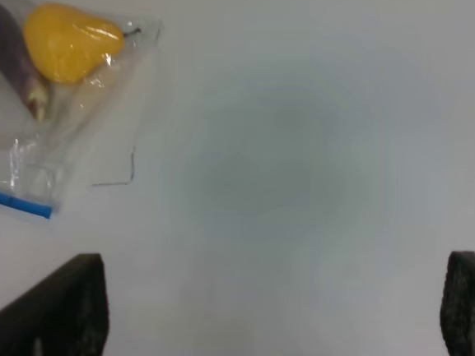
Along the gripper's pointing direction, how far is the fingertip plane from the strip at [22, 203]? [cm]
Approximately 29.1 cm

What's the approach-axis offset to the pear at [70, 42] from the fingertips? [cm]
Approximately 39.1 cm

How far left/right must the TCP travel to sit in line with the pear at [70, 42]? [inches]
Left 7.1 in

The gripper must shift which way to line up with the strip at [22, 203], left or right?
Left

